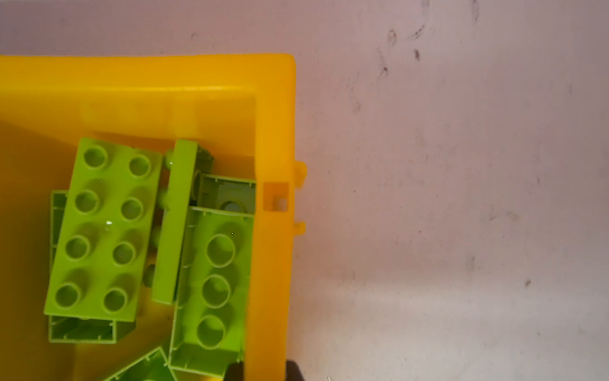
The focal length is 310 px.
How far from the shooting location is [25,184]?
0.12 m

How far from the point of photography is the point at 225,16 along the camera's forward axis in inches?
6.24

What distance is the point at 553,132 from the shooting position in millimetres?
159

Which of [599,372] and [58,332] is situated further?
[599,372]

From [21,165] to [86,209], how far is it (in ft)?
0.12

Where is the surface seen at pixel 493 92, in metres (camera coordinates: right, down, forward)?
(0.087, -0.043, 0.160)

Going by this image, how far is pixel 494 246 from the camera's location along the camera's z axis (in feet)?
0.50

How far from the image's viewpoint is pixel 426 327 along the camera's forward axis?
149 mm

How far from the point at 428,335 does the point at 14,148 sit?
0.19 metres

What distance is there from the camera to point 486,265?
0.15 m

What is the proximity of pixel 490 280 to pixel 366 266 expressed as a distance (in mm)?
56

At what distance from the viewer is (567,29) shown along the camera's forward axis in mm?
164

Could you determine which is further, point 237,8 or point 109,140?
point 237,8

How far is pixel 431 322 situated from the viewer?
149 mm

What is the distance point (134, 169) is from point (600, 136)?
8.08 inches

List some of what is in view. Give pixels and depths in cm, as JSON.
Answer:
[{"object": "yellow container", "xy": [74, 69], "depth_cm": 8.9}]

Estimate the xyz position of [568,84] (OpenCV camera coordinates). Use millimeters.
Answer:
(120, -45, 161)

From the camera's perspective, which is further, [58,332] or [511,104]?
[511,104]
